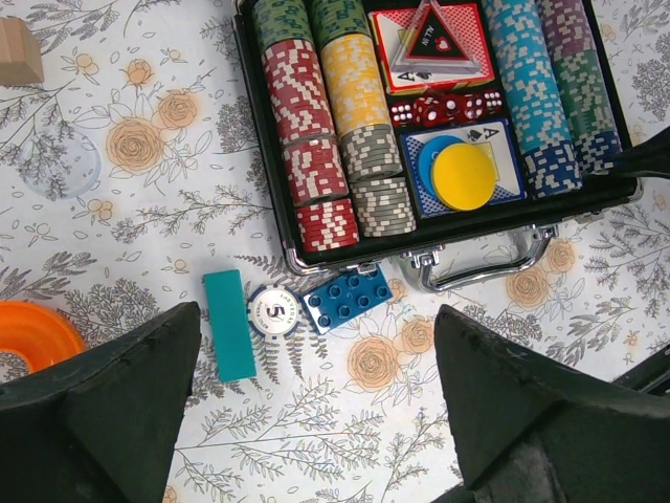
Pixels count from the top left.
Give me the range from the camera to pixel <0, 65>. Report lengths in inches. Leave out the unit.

11.1

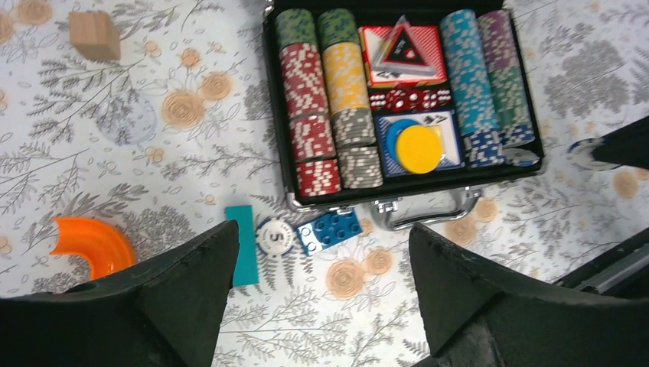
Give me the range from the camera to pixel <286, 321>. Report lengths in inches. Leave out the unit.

12.8

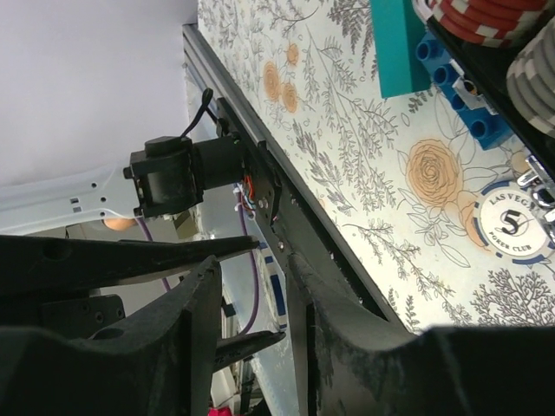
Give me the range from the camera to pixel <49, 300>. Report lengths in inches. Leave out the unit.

5.7

